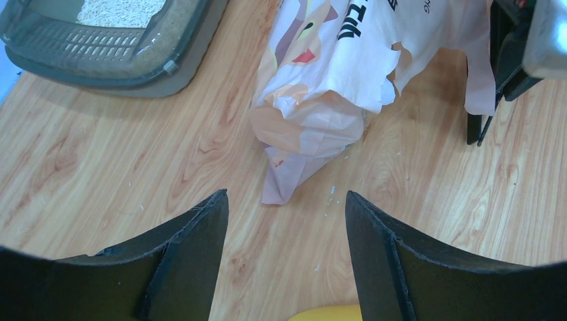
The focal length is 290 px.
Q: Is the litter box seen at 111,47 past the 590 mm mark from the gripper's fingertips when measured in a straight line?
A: no
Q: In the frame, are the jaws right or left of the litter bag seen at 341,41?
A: left
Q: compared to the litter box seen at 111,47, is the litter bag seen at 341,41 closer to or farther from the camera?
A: closer
